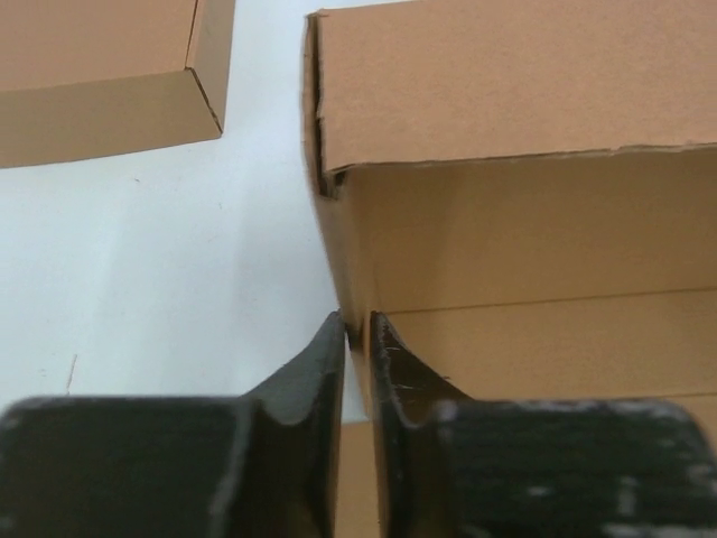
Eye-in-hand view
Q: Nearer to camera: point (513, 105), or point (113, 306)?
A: Point (513, 105)
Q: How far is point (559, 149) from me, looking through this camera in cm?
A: 10.4 cm
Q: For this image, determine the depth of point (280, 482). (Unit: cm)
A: 5.4 cm
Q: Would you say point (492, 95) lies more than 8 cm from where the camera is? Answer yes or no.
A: Yes
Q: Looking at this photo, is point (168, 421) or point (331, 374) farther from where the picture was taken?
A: Point (331, 374)
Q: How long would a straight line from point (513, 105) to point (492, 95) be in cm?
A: 0.6 cm
